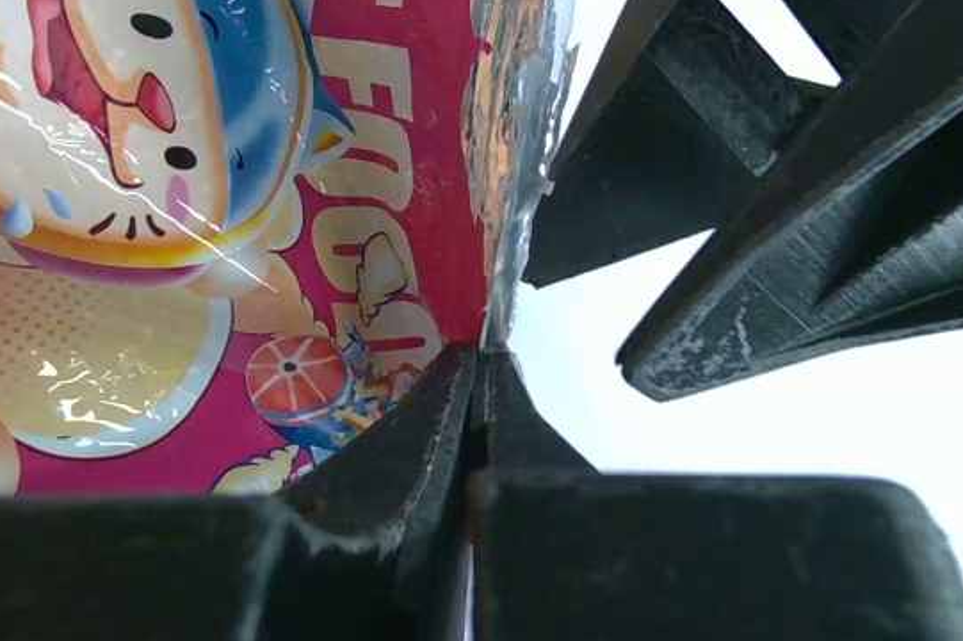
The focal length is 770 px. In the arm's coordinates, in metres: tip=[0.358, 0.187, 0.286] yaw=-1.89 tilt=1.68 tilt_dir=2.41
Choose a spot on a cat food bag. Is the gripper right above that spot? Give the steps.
Cat food bag: pixel (148, 141)
Going straight down, the gripper lands at: (7, 345)
Gap right in the picture ≈ 0.009 m
Gap up in the picture ≈ -0.036 m, ignoring height (the point only appears above the landing spot because of the viewpoint)
Picture right, in the arm's axes = (cos(yaw), sin(yaw)) = (cos(-1.89), sin(-1.89)) = (-0.314, -0.949)
Picture up, in the arm's axes = (-sin(yaw), cos(yaw)) = (0.949, -0.314)
Move = gap right × picture right + gap up × picture up = 0.009 × (-0.314, -0.949) + (-0.036) × (0.949, -0.314) = (-0.037, 0.003) m
Target = tip + move = (0.358, 0.187) + (-0.037, 0.003) = (0.321, 0.190) m
Length of the move = √((-0.037)² + 0.003²) = 0.037 m
Lined up (within 0.02 m)? 0.037 ≥ 0.02, so no
